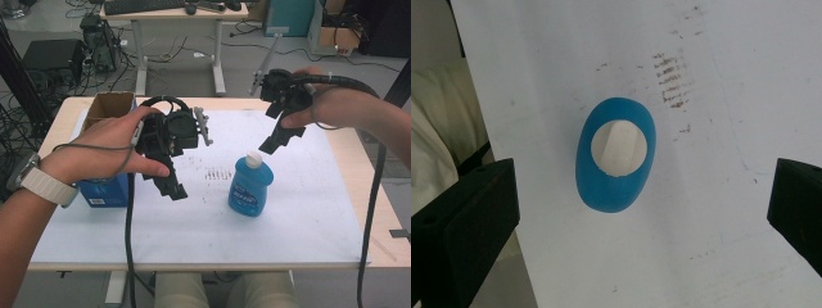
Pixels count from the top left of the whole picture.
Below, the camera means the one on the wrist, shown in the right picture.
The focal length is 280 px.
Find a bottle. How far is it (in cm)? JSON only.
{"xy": [616, 184], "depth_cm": 18.2}
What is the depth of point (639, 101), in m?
0.352
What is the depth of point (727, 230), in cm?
36.1
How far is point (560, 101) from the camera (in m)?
0.349
